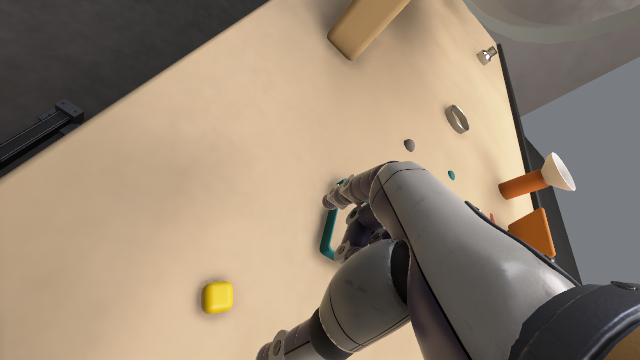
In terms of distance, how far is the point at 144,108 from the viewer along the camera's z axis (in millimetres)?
302

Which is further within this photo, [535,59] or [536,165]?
[536,165]

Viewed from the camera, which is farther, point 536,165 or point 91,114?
point 536,165

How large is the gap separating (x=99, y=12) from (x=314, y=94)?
1.352m

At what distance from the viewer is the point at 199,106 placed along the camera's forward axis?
34.3cm

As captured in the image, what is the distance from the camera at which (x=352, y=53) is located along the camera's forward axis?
1.927 feet

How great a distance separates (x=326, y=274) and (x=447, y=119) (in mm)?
648

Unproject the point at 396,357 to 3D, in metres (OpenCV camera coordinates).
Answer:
(0.101, 0.234, 0.366)

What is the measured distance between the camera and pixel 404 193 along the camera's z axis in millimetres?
111

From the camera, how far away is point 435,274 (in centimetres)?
7.7

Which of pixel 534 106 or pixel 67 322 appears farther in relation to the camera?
pixel 534 106

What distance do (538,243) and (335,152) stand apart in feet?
1.694

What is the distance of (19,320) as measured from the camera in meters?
0.192

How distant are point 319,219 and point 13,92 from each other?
122.3 cm

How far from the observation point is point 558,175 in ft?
2.284

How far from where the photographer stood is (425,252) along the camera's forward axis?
0.276 ft

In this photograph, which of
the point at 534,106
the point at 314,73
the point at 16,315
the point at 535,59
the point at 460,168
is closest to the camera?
the point at 16,315

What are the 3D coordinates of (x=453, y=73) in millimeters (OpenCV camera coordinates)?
(492, -392, 1022)

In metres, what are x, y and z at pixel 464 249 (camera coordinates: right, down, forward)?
(0.040, 0.019, 0.076)

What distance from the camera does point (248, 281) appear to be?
0.293m

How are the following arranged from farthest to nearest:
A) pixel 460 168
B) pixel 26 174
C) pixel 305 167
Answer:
pixel 460 168 → pixel 305 167 → pixel 26 174

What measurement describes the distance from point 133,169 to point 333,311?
0.258m
